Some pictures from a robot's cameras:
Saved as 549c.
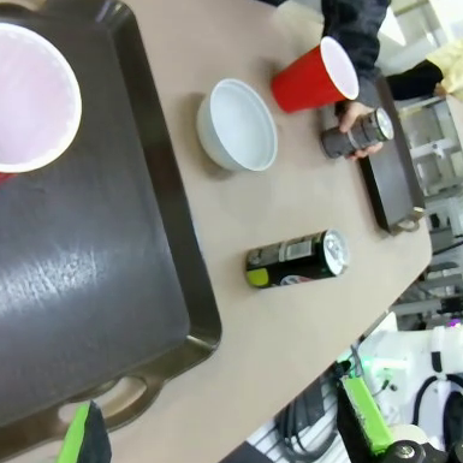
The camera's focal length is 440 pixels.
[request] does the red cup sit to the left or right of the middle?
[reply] right
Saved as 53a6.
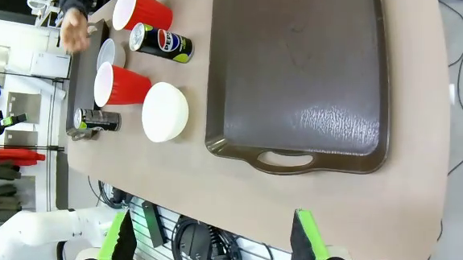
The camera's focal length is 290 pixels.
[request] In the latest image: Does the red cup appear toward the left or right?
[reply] left
